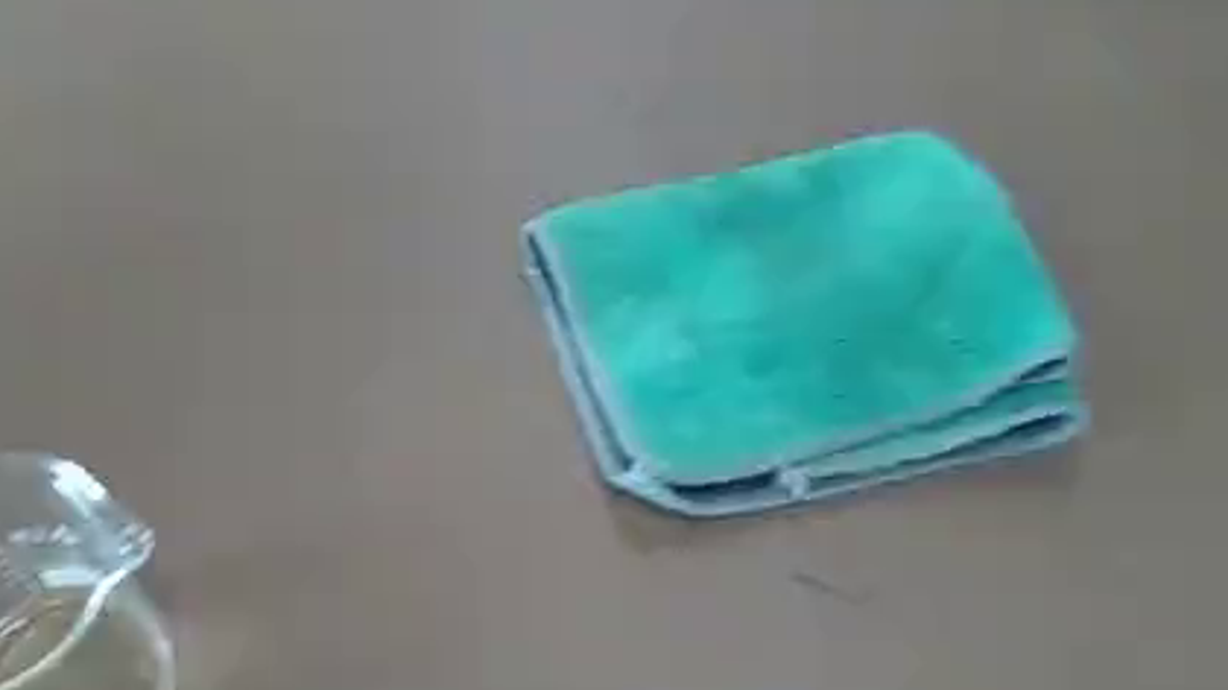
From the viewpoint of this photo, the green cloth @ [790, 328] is 0.341 m away.
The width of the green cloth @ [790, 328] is 0.146 m.
